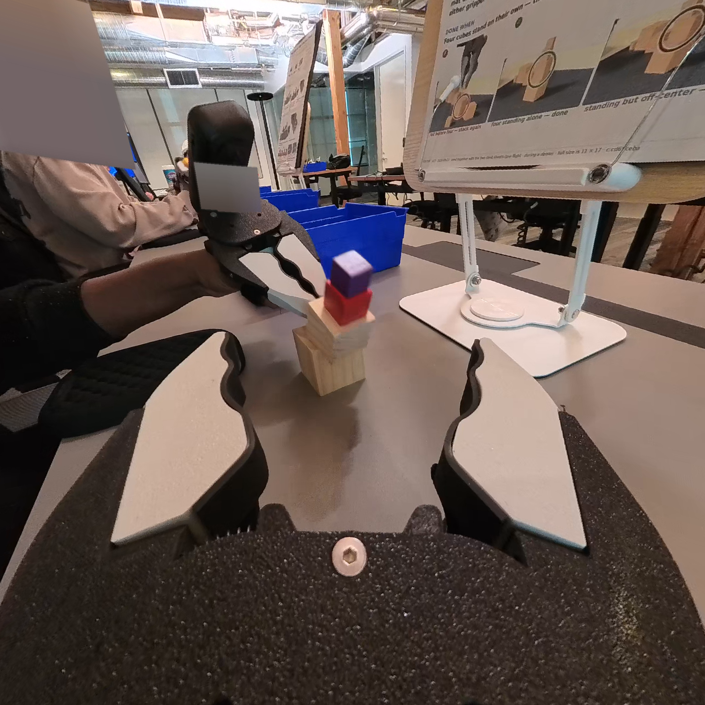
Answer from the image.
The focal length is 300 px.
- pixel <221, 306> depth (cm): 48.9
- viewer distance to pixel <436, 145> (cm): 34.2
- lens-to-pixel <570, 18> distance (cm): 22.1
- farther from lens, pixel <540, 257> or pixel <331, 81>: pixel <331, 81>
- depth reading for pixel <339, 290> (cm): 20.9
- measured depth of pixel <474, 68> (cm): 29.4
